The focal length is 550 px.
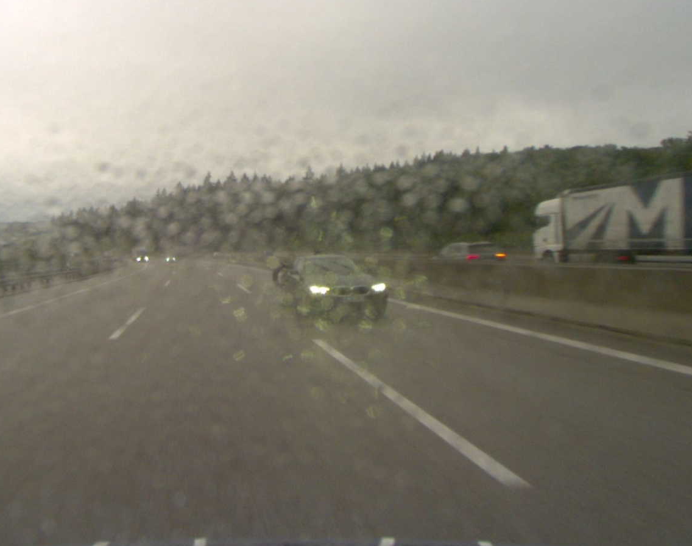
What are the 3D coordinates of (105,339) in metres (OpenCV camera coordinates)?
(-4.95, 1.37, 10.51)

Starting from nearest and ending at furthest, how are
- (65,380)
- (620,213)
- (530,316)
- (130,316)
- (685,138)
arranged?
(65,380), (530,316), (130,316), (620,213), (685,138)

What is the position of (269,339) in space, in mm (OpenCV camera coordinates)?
(-1563, 1275, 10578)

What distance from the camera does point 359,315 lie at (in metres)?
14.3

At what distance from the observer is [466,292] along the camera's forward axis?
1505 cm

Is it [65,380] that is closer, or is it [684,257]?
[65,380]

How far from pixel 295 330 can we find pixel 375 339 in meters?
2.07

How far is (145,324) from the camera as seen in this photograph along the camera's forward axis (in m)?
12.6

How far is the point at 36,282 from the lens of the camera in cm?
3026

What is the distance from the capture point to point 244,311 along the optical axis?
1548 centimetres

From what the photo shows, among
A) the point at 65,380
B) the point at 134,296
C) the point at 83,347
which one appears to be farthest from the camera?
the point at 134,296

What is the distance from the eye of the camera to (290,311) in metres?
15.2

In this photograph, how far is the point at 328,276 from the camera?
15.0 meters

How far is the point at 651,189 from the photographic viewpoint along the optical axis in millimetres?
26305

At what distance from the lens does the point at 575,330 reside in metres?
11.1

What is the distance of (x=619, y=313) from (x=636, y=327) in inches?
17.7

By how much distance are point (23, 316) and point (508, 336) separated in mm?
12593

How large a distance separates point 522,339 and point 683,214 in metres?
17.3

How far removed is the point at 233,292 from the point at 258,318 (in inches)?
338

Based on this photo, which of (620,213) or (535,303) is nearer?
(535,303)

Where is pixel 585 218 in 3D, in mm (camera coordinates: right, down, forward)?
(10610, -2586, 30133)

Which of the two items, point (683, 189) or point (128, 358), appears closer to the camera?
point (128, 358)

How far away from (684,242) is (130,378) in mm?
23427
